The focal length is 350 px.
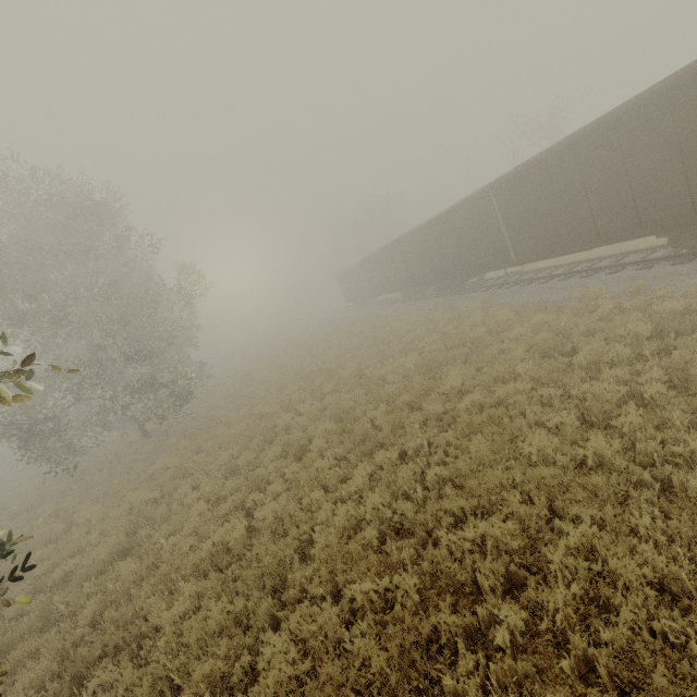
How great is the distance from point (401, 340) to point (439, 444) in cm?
1040

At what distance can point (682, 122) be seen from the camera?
866 cm

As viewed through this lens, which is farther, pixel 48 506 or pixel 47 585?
pixel 48 506

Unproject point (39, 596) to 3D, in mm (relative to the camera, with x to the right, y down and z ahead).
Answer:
(-7676, 6160, 8664)

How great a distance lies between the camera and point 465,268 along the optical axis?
19.0m

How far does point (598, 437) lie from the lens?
5238mm

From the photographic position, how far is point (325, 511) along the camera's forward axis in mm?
6773

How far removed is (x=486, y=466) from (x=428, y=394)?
4.20 metres

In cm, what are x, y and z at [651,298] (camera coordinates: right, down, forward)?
(857, -140, 985)

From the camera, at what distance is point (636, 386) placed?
6.46 metres

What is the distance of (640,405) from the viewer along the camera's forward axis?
646cm

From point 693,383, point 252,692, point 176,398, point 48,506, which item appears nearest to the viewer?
point 252,692

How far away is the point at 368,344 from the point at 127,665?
16.6 meters

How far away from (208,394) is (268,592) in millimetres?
24942

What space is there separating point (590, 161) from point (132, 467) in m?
22.0

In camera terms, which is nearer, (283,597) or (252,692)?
(252,692)

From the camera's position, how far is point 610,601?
3.54 metres

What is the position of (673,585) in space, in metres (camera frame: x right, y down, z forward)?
(3.28, 2.39, 3.52)

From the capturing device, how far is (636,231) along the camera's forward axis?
10672mm

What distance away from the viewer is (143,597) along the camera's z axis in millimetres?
6809

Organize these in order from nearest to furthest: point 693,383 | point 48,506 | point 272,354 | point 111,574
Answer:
point 693,383 → point 111,574 → point 48,506 → point 272,354

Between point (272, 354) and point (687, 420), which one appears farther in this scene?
point (272, 354)
